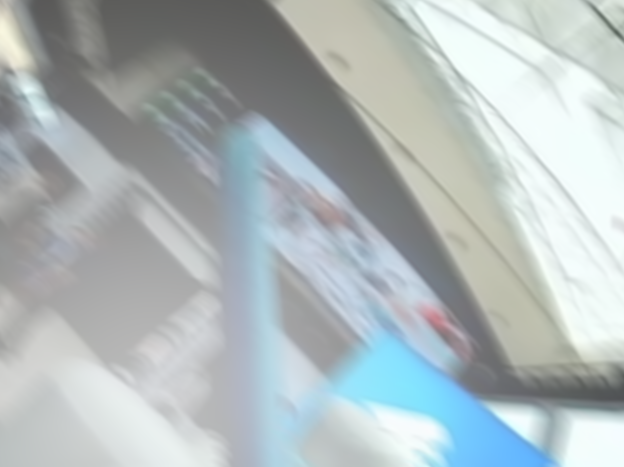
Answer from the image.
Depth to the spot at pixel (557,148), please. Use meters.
It's 5.89m away.
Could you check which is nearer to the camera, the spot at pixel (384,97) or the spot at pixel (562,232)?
The spot at pixel (562,232), it seems.
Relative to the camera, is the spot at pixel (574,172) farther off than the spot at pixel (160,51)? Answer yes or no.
no
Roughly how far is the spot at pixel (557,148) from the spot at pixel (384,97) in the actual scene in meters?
The distance is about 2.56m.
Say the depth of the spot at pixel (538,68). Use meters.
Its depth is about 5.63m.
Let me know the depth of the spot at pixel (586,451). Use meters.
I'd say 2.98m.
